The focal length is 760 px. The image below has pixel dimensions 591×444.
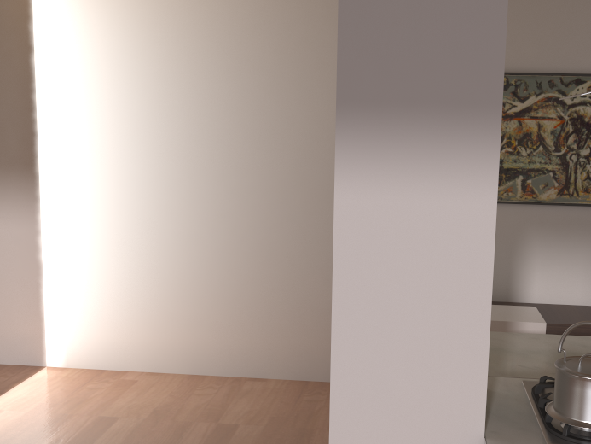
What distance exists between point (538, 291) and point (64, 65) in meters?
3.37

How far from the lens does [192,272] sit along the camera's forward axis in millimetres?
5060

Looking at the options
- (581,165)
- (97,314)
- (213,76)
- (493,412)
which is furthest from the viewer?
(97,314)

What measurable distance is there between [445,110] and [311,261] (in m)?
3.16

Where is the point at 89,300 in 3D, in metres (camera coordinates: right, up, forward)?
(-1.39, -0.53, 5.21)

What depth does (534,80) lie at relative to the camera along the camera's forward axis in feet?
14.9

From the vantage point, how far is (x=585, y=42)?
4.48 metres

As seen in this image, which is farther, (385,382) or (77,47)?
(77,47)

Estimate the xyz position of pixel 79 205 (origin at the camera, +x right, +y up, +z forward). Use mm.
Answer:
(-1422, 108, 5129)

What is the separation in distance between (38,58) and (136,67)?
0.65 meters

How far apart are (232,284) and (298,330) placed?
1.74 feet

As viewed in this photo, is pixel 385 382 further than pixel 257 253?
No

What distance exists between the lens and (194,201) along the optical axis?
500 cm

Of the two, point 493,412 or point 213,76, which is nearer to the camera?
point 493,412

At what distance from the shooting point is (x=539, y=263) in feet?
15.4

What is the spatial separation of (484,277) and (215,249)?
3.33 m

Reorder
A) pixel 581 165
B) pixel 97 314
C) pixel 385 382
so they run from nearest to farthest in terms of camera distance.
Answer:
pixel 385 382 → pixel 581 165 → pixel 97 314

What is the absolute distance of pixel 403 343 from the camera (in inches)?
74.6

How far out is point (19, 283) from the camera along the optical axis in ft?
17.3

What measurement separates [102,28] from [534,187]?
114 inches

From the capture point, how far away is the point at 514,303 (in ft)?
15.3

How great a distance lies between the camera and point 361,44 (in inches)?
71.8

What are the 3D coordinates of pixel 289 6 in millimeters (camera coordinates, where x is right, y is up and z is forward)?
(-33, 1333, 4742)
